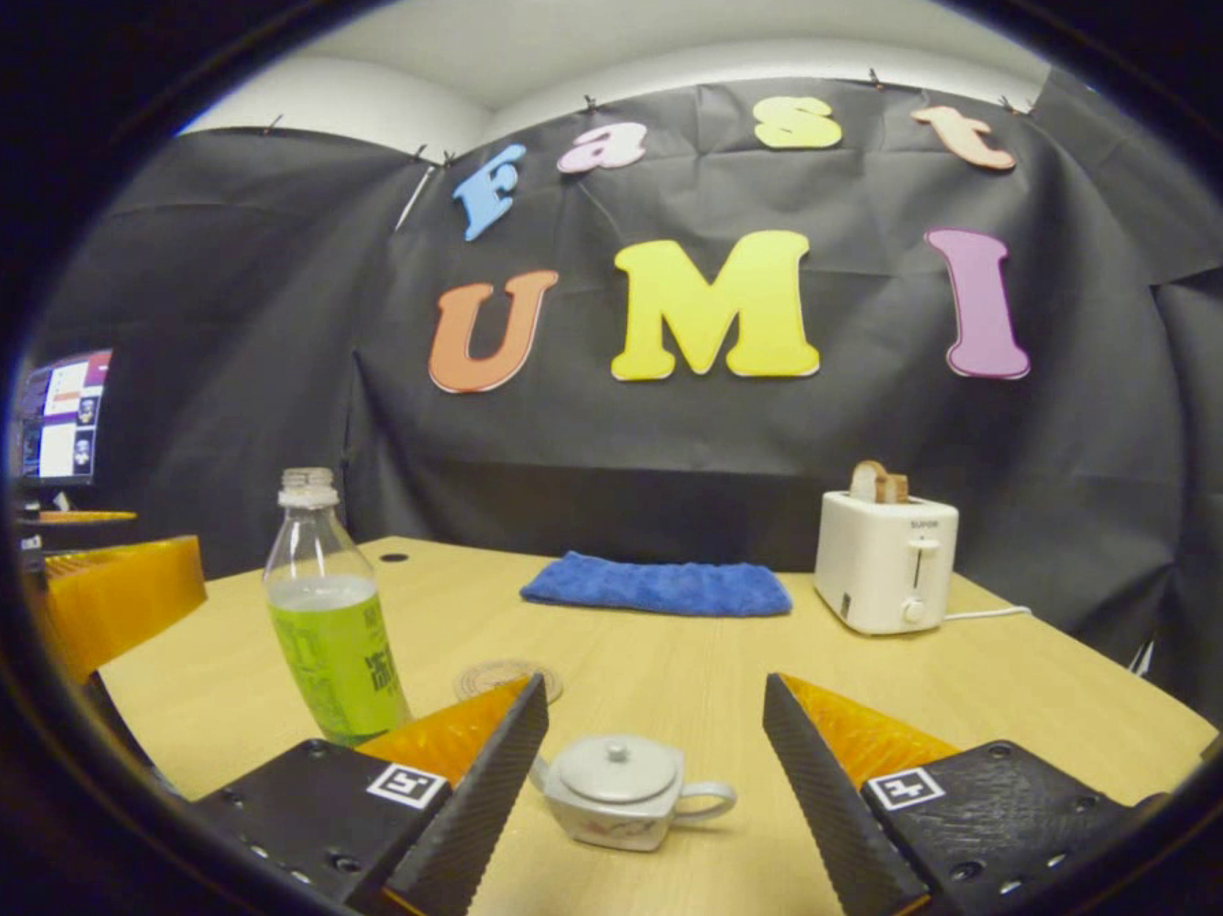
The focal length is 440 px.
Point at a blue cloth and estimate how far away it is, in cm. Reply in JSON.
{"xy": [679, 589], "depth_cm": 57.6}
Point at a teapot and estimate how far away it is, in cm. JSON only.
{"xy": [612, 787], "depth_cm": 14.0}
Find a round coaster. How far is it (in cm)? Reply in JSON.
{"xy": [497, 671], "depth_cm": 33.7}
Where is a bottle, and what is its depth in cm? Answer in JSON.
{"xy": [321, 585], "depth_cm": 14.9}
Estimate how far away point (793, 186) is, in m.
0.649
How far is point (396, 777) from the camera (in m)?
0.061
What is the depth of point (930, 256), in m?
0.541
